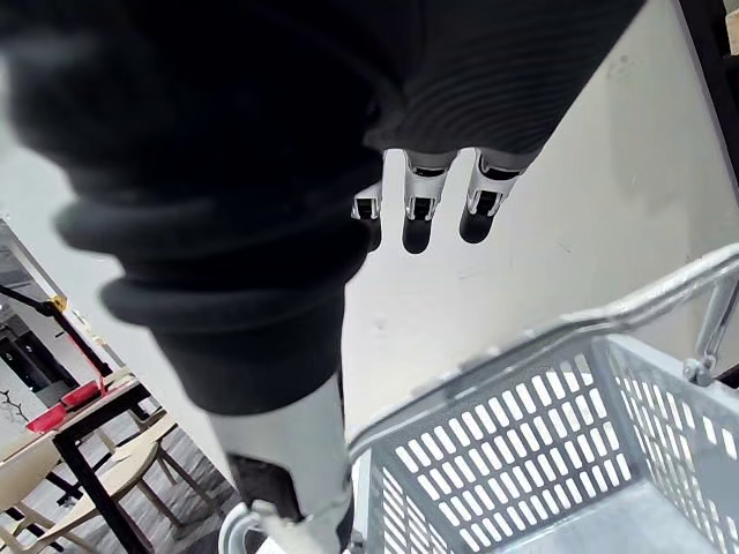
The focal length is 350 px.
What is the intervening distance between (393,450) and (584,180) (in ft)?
1.312

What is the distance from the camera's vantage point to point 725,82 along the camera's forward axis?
40.6 cm

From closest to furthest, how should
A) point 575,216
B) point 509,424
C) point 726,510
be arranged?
point 726,510
point 509,424
point 575,216

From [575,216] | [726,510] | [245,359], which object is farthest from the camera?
[575,216]

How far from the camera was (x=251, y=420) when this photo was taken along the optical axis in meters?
0.067

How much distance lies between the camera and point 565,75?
0.065 meters

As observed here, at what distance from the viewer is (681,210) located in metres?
0.457

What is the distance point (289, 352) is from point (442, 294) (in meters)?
0.419

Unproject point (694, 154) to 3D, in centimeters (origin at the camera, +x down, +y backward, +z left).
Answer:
(-17.5, -43.7, -42.6)

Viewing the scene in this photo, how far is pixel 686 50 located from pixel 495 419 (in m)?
0.493

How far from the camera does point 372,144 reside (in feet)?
0.204

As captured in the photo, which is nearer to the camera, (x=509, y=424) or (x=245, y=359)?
(x=245, y=359)

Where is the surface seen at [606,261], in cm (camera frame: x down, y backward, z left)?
(-3.9, -46.8, -33.1)

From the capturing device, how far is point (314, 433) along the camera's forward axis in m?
0.073

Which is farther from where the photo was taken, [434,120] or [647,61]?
[647,61]

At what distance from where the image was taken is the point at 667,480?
0.925 feet

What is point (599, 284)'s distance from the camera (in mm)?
475

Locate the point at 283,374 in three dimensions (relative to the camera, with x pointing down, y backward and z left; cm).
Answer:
(1.5, -6.3, 1.4)

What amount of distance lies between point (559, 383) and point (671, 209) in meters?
0.344

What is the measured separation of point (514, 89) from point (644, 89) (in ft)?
1.672

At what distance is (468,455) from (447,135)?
0.314 meters

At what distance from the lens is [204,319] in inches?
2.15

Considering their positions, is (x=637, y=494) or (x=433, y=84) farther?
(x=637, y=494)
